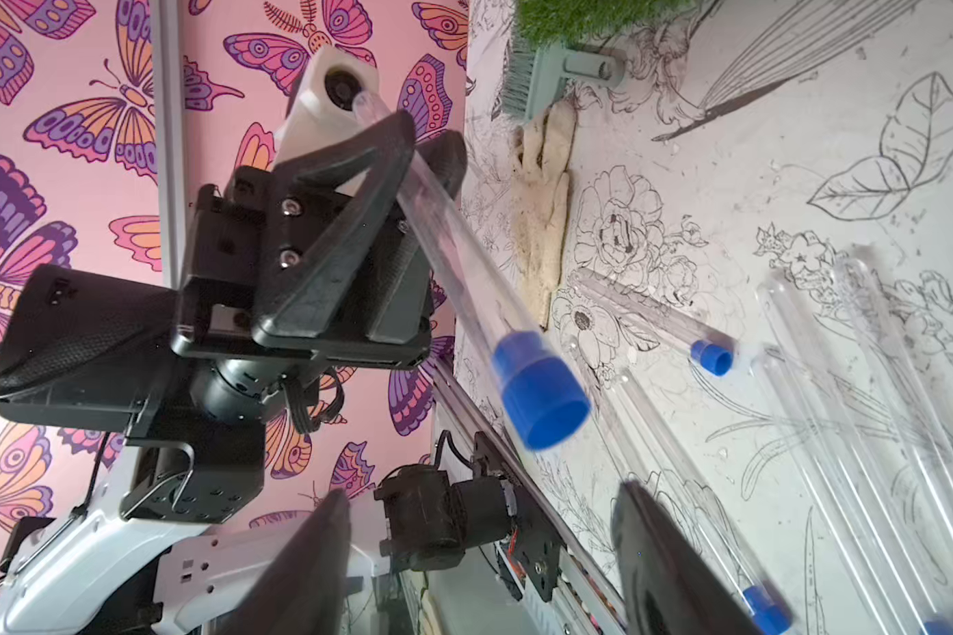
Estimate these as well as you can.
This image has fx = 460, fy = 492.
Question: In the wrist view, how should the gripper be shifted to sit in line with the blue stopper at (x=540, y=396)?
Answer: Move the gripper 1.0cm to the right and 2.6cm up.

Question: How far away from the viewer does the blue stopper at (x=540, y=396) sit?
Answer: Estimated at 8.8cm.

